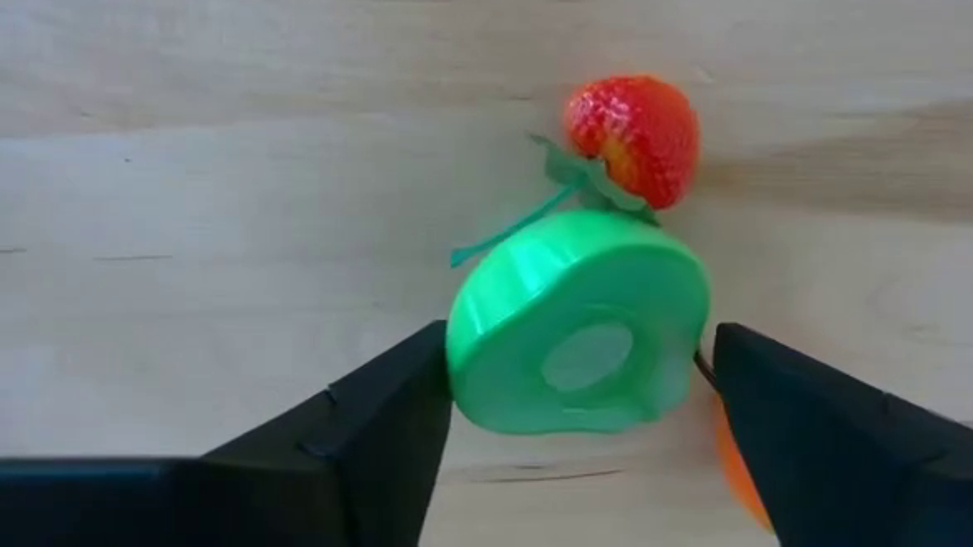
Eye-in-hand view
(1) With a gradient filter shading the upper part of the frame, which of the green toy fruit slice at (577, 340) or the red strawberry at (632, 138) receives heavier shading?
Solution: the red strawberry
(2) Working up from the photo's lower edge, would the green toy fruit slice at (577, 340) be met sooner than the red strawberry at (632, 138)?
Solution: yes
